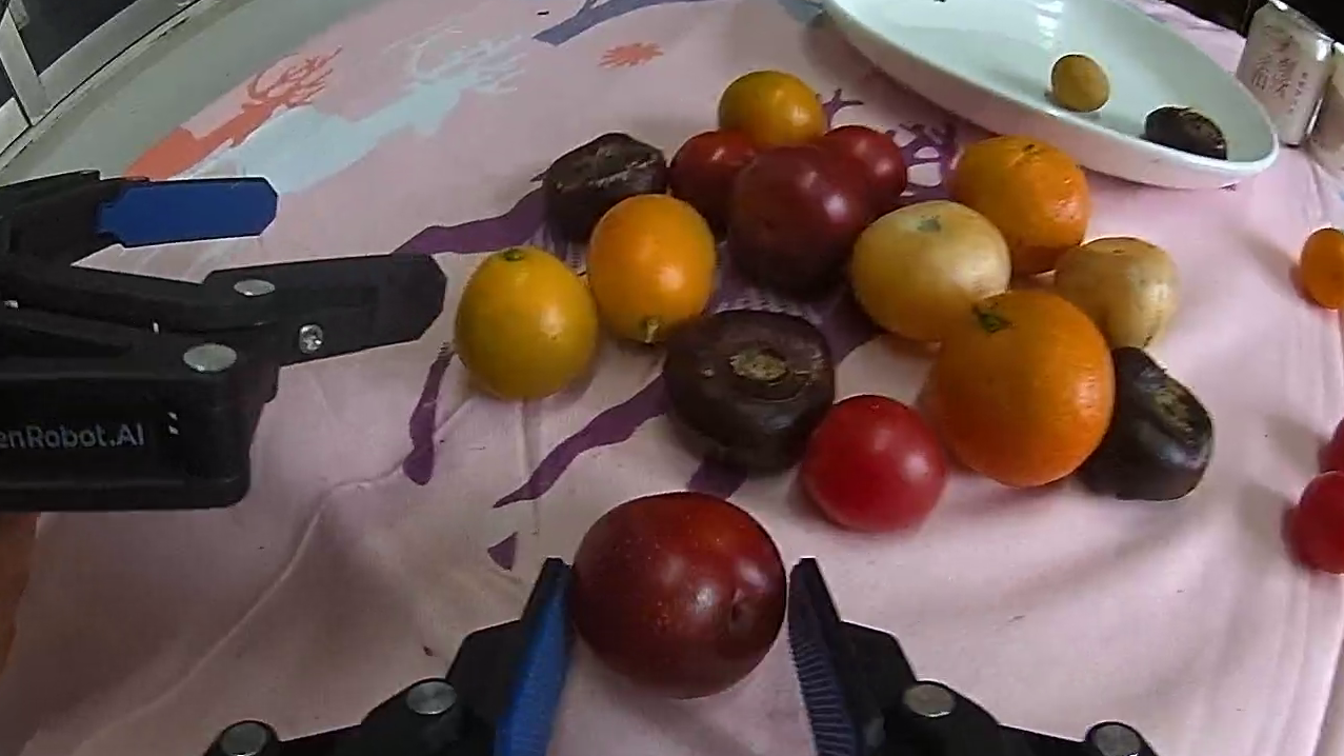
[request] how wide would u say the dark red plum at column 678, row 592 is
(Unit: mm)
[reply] 37 mm.
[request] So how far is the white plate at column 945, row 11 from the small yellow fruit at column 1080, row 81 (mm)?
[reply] 128 mm.
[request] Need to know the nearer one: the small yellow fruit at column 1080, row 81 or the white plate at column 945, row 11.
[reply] The small yellow fruit.
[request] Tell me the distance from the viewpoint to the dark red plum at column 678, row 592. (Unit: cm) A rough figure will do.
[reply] 10 cm.
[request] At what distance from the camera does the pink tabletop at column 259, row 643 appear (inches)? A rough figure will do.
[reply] 5 in.
